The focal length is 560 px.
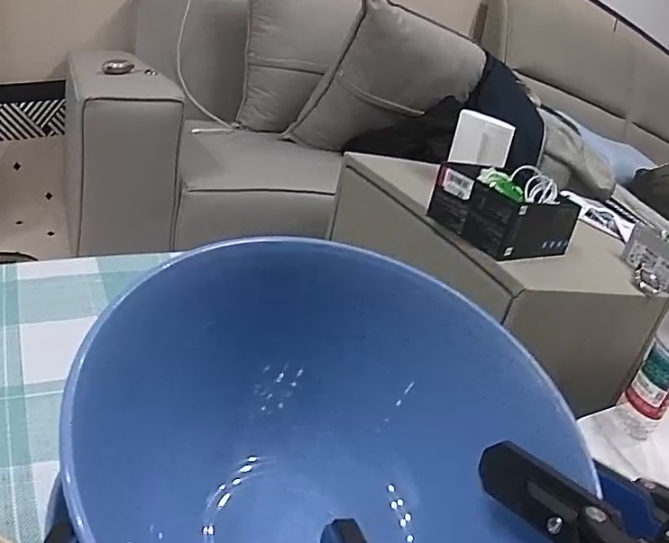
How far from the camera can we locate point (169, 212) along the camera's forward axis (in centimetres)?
101.6

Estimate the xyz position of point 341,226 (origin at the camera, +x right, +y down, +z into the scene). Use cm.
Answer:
(1.3, -7.5, 92.2)

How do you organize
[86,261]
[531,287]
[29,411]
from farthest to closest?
[531,287] → [86,261] → [29,411]

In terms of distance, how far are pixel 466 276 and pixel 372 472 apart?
1.559ft

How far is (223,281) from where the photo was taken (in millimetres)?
200

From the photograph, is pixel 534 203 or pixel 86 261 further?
pixel 534 203

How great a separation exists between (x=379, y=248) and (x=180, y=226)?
0.42 metres

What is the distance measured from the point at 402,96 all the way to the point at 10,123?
3.656 ft

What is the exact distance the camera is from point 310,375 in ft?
0.73

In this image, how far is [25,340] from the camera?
37.1cm

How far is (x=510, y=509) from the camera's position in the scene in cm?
16.2

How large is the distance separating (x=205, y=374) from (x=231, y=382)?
0.043ft

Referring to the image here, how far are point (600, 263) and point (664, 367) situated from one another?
20.4 cm

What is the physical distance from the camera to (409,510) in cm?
19.7

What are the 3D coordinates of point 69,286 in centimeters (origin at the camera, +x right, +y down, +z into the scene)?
(-23.1, 0.8, 45.0)

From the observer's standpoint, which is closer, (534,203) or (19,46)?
(534,203)

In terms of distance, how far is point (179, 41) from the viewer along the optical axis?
143.3cm

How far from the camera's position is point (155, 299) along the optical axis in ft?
0.57

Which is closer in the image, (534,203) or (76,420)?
(76,420)

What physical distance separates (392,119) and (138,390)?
128.6 cm

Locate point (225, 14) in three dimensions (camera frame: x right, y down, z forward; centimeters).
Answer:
(-26.4, -74.6, 144.7)

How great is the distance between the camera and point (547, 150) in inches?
54.28

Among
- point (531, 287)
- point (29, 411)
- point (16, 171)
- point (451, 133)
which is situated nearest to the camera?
point (29, 411)
